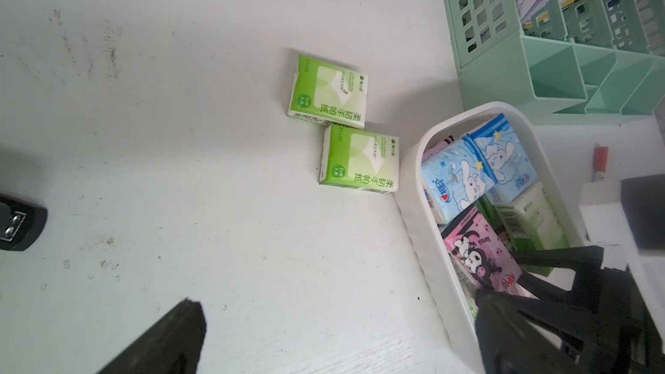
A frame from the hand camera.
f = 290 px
Along the camera's viewing axis, the pink pack at [475, 245] is 27.3 centimetres out.
Along the camera's viewing axis, the green pack at [360, 155] is 27.4 centimetres out.
Measured against the claw, the pink pack at [475, 245] lies right.
To center on the green pack at [360, 155], the arm must translate right.
